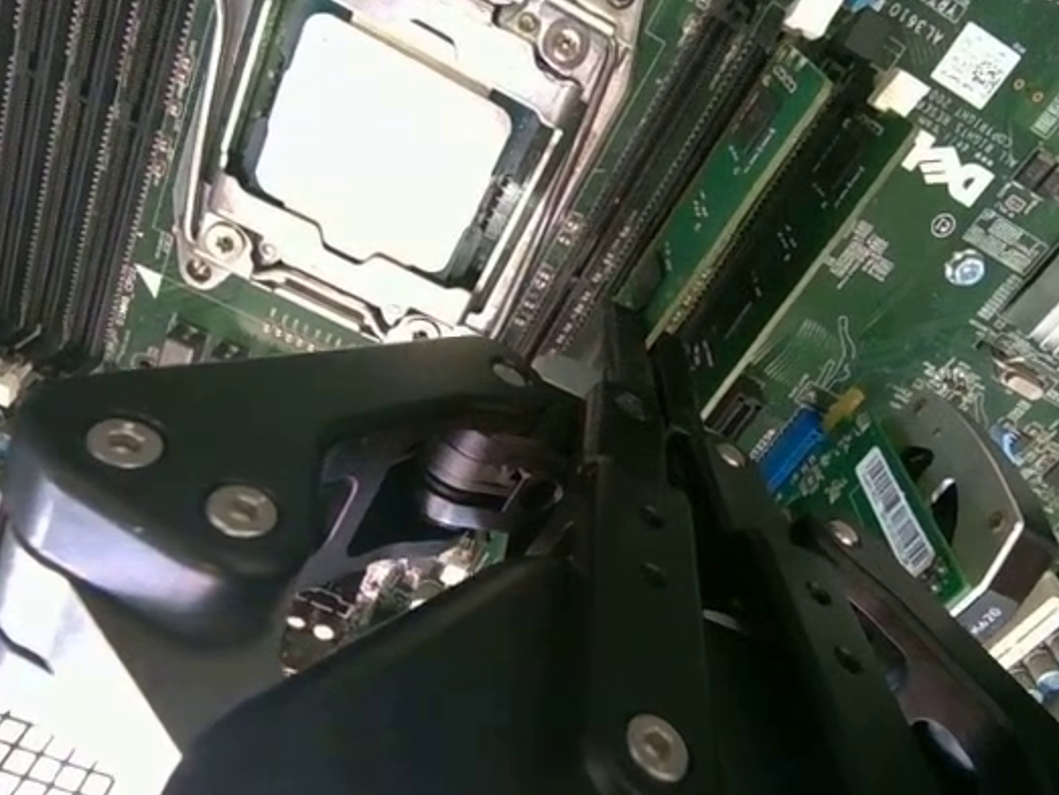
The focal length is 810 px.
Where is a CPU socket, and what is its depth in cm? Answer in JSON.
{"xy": [408, 102], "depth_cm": 15.4}
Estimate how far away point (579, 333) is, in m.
0.176
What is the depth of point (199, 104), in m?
0.161
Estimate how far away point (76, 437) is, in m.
0.072
